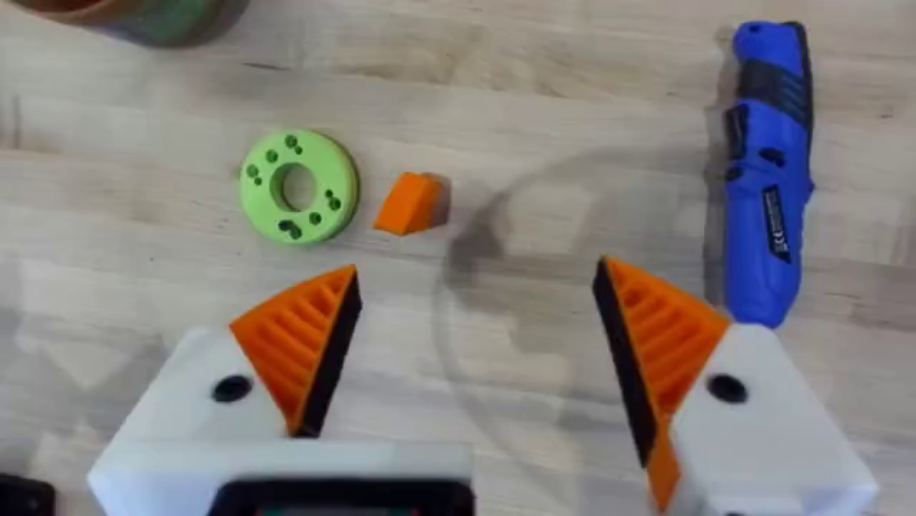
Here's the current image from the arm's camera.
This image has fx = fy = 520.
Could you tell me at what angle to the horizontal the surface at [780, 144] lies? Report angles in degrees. 7°
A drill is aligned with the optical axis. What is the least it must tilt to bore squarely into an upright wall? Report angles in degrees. 81°
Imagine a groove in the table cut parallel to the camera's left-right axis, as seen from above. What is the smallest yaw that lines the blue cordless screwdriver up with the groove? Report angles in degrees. 90°
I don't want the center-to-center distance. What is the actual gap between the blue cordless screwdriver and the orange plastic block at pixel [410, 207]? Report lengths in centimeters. 19.8 cm
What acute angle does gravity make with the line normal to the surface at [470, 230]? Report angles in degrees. 0°
